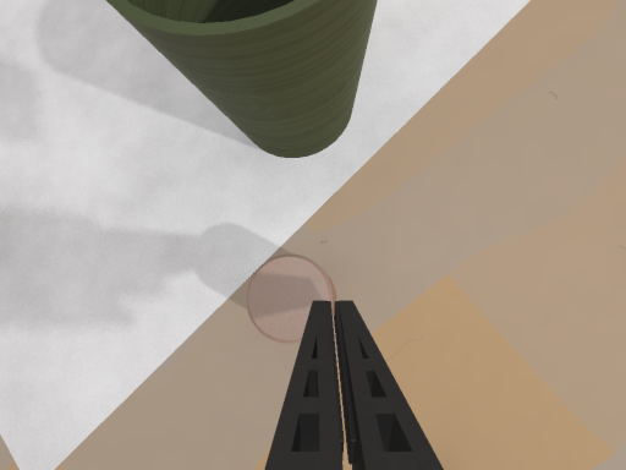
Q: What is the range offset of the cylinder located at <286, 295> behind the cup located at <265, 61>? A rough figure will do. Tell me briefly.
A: 29 mm farther.
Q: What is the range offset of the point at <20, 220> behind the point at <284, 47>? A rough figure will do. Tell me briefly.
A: 83 mm farther.
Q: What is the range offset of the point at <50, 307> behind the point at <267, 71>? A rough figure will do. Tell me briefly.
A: 64 mm farther.
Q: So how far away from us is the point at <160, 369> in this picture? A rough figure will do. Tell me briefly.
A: Depth: 129 mm.
